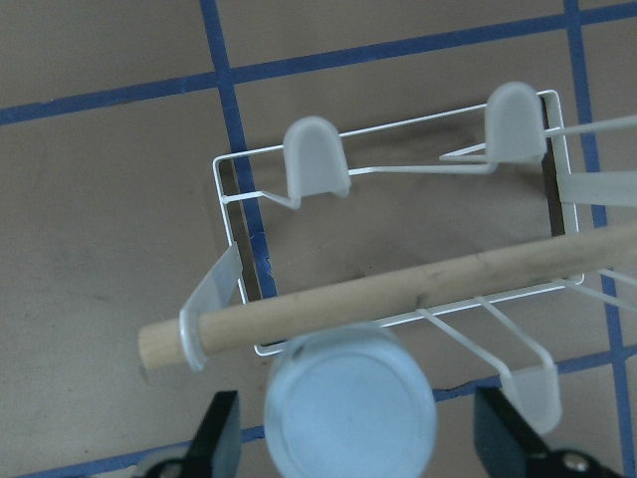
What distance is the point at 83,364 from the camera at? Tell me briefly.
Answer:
Estimated at 309 mm.
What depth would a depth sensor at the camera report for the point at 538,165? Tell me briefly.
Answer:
Looks like 319 mm.
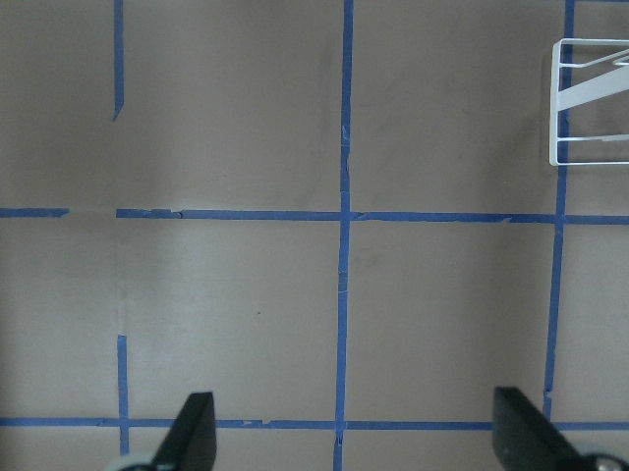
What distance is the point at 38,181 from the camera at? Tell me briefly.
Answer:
Estimated at 497 mm.
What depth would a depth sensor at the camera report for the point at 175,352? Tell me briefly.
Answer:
Looks like 521 mm.
